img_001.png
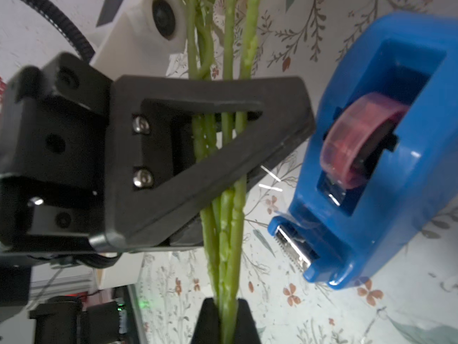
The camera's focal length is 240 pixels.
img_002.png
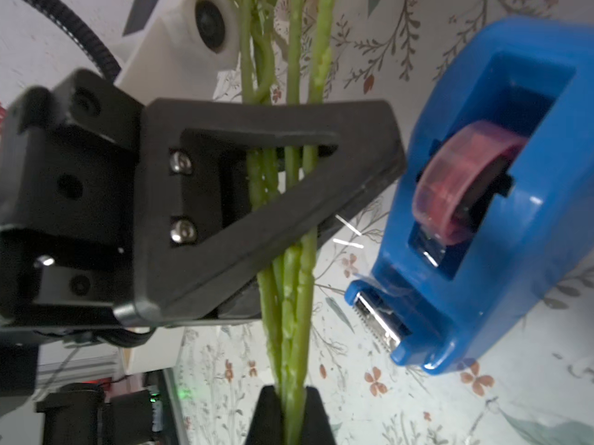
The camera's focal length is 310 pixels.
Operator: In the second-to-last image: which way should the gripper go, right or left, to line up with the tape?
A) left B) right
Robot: B
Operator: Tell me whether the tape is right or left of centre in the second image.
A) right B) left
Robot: A
